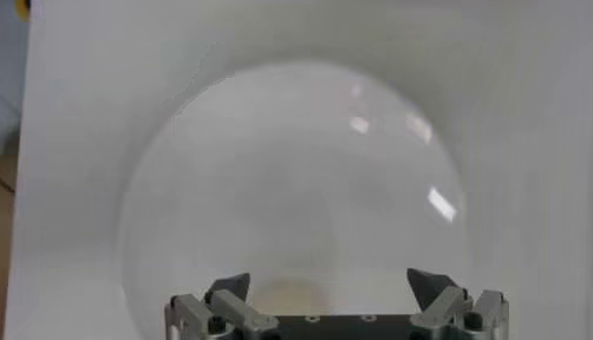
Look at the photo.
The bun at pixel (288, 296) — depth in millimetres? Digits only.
346
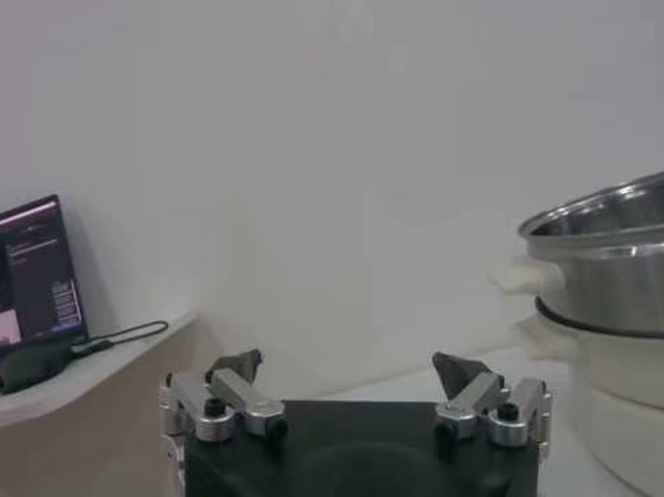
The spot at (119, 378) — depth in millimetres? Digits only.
796
